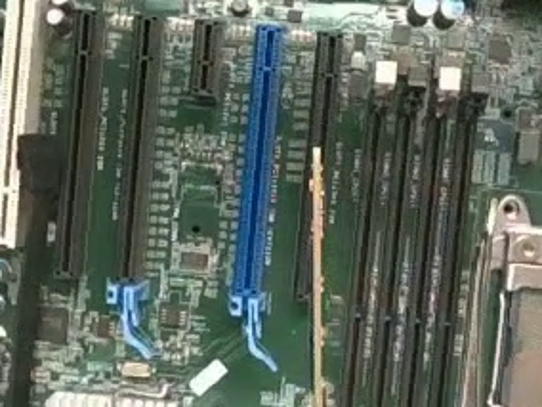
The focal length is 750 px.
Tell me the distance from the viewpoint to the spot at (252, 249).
25.2 centimeters
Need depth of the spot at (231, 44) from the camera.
26.0 centimeters
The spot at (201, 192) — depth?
26.1 centimeters
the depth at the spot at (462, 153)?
25.6 centimeters
